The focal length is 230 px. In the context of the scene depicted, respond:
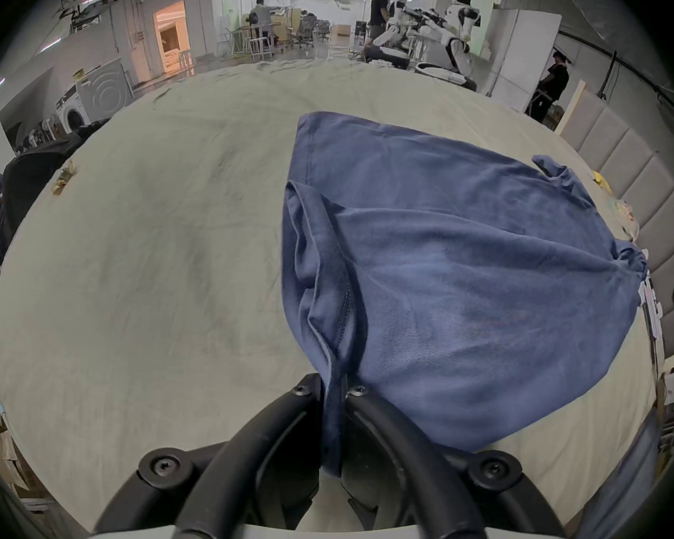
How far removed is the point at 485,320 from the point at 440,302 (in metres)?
0.04

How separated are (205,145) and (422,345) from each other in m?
0.31

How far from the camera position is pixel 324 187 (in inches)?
7.02

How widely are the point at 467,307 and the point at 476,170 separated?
19.2 centimetres

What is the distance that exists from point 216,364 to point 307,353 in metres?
0.05

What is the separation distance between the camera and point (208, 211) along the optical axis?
0.17 metres

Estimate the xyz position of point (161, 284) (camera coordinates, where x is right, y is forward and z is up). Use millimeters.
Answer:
(-126, 130, -10)

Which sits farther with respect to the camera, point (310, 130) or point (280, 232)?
point (310, 130)

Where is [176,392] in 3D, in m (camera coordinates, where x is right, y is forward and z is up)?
(-0.094, 0.098, -0.072)

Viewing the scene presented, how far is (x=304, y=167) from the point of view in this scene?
19.5 centimetres

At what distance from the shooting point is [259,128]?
24.2 cm

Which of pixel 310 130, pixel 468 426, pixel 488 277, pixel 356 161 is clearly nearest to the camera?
pixel 468 426

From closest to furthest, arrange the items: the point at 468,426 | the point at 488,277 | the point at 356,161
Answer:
the point at 468,426
the point at 488,277
the point at 356,161

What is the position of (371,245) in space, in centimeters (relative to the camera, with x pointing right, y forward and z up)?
(2.4, 15.1, 1.6)

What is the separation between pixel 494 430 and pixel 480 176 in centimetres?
25.5

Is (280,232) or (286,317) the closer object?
(286,317)

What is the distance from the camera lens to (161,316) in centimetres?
11.9

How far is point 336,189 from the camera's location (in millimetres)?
177

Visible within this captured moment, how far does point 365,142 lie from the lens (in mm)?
221

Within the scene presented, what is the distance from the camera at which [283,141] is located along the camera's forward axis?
0.734 feet

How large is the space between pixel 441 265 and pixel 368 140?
165 millimetres

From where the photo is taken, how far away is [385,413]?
0.07 metres

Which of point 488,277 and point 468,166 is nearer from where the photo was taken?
point 488,277
